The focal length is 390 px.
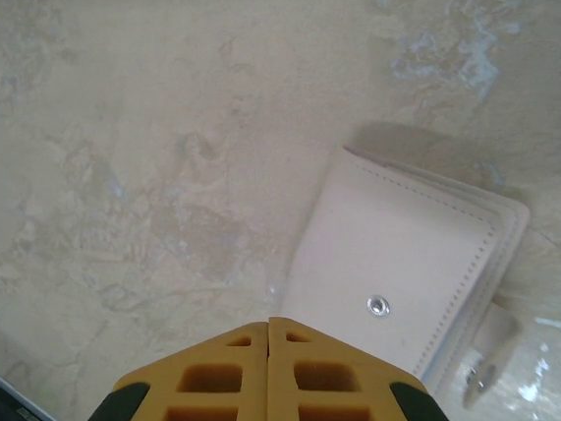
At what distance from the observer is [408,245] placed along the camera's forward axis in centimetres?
15.2

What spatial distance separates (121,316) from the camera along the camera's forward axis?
27.4 cm

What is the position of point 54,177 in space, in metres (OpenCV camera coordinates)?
(-0.175, -0.025, 0.292)

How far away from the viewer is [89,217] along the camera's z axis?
277 millimetres

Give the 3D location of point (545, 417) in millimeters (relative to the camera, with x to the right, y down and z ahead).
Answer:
(106, 83, 160)

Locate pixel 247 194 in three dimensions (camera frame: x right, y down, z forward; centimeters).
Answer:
(-1.8, -0.9, 21.3)

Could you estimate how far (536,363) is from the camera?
0.16m

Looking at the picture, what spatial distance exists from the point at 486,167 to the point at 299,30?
107 millimetres

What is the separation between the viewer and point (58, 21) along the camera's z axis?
0.27 meters

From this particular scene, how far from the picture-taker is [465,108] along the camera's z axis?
15.9 centimetres

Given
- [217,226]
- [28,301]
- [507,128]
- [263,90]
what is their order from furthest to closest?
[28,301] → [217,226] → [263,90] → [507,128]

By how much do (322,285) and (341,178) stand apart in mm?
49

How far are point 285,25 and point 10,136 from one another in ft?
0.86

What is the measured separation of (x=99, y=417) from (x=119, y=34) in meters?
0.25

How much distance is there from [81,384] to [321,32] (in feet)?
1.03

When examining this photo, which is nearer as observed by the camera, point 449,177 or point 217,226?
point 449,177

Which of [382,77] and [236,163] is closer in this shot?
[382,77]

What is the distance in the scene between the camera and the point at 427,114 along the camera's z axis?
16.6 cm

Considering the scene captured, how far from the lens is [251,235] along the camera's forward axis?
0.704ft

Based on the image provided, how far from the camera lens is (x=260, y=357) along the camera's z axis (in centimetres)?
7.4

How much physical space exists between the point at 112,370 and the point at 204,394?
268mm

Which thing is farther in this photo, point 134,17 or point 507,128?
point 134,17

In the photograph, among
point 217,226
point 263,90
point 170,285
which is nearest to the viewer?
point 263,90
